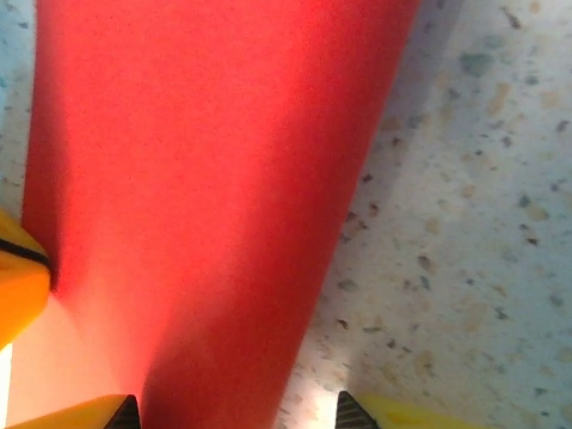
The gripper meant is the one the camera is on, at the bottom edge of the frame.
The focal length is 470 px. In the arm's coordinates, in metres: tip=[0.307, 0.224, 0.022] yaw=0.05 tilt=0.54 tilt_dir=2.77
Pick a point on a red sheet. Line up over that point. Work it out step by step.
Red sheet: at (211, 86)
Where the gripper would land: (240, 414)
Gap right in the image: about -0.005 m
Gap up in the image: about 0.062 m
Image right, in the arm's axes = (cos(yaw), sin(yaw)) = (cos(0.05), sin(0.05)) = (0.999, 0.050)
Image up, in the arm's axes = (-sin(yaw), cos(yaw)) = (-0.050, 0.999)
Move = gap right * image right + gap up * image up = -0.005 * (0.999, 0.050) + 0.062 * (-0.050, 0.999) = (-0.008, 0.062) m
Target = tip + move = (0.307, 0.224) + (-0.008, 0.062) = (0.299, 0.286) m
Length of the move = sqrt((-0.008)^2 + 0.062^2) = 0.063 m
Lined up before the move (within 0.02 m)? 0.063 >= 0.02, so no
